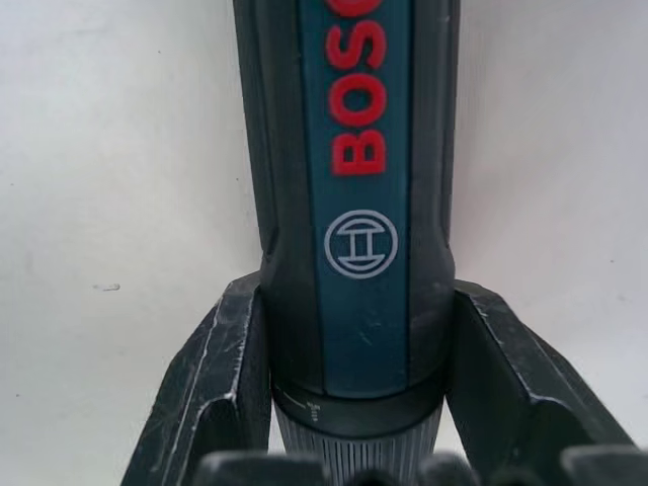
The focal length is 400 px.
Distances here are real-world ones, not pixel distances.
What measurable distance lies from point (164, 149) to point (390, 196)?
0.05 meters

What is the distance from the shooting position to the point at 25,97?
75 mm

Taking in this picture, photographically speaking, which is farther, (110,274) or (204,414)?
(110,274)

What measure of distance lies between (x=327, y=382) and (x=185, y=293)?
0.124ft

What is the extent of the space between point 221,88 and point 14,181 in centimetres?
5.0

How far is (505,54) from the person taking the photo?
7.3 cm

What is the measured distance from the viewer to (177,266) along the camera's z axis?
0.283 feet

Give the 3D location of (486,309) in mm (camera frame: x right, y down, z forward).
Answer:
(30, 13, 72)

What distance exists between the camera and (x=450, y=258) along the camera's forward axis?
0.07 m

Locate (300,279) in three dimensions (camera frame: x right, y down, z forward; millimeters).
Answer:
(-4, 7, 69)

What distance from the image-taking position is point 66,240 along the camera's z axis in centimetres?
8.7

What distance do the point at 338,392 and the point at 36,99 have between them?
81 millimetres

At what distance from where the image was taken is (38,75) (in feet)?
0.24

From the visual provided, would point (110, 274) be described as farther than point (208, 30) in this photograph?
Yes

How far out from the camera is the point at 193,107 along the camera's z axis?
0.07 m

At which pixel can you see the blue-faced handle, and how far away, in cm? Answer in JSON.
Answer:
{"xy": [359, 181], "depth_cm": 6.2}

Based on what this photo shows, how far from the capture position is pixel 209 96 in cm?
7.2
